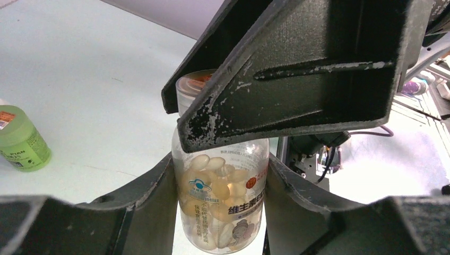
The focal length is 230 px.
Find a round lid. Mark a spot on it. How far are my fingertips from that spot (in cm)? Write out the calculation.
Where the fingertips would meet: pixel (224, 157), depth: about 14.9 cm
Round lid: pixel (16, 125), depth: about 28.5 cm
Ahead = object depth - fingertip depth = 28.5 - 14.9 = 13.6 cm
Right of the fingertips: about -26.4 cm
Down from the fingertips: about -2.2 cm
Straight-line distance = sqrt(ahead^2 + right^2 + down^2) = sqrt(13.6^2 + (-26.4)^2 + (-2.2)^2) = 29.8 cm
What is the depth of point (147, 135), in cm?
44.6
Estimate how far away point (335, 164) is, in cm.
53.8
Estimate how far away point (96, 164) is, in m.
0.388
